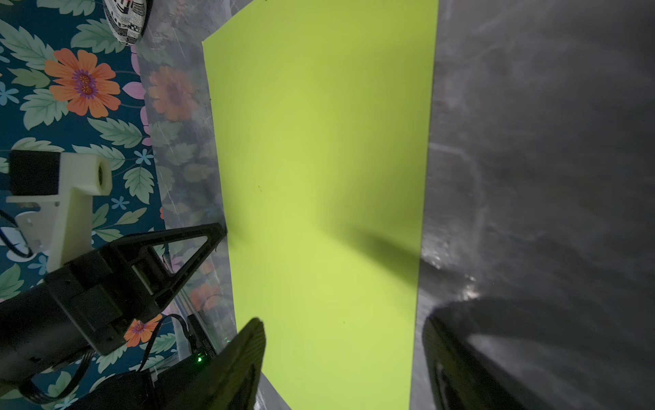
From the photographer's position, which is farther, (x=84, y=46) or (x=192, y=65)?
(x=84, y=46)

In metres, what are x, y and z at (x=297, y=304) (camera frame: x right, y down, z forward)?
(-0.027, 0.066, 0.156)

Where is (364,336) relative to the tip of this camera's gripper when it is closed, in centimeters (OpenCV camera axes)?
(1.3, 1.5, 2.3)

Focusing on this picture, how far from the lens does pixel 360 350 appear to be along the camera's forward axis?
0.399 feet

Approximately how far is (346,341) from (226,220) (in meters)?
0.156

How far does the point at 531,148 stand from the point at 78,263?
24.2 centimetres

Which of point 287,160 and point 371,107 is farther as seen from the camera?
point 287,160

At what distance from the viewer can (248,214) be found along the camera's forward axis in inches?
7.26

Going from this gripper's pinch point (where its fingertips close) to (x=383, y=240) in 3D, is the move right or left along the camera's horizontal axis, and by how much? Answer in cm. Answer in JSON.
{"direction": "right", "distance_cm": 2.0}

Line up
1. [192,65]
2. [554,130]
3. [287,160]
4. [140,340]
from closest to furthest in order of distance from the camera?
[554,130], [287,160], [192,65], [140,340]

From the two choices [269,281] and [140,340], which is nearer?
[269,281]

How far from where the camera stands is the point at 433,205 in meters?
0.085

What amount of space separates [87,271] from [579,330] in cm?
24.7

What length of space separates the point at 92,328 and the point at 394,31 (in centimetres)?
22.9

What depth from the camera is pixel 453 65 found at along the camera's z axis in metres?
0.073

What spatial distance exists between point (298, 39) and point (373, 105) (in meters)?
0.057

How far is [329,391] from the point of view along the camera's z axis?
0.148m

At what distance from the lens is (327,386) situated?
149 millimetres

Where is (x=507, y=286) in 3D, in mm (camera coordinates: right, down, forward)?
(54, 26, 73)

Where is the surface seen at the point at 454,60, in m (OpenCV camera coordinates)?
(0.037, -0.041, 0.073)

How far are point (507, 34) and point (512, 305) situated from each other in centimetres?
7.5

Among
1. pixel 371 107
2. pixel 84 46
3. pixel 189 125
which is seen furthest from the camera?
pixel 84 46

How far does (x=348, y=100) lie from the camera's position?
0.329ft

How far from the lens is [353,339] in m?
0.125

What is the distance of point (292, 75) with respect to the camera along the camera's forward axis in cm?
12.2

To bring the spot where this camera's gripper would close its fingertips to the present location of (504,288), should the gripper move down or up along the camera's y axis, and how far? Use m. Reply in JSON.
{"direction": "up", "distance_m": 0.024}

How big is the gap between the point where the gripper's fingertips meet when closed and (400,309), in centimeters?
2.8
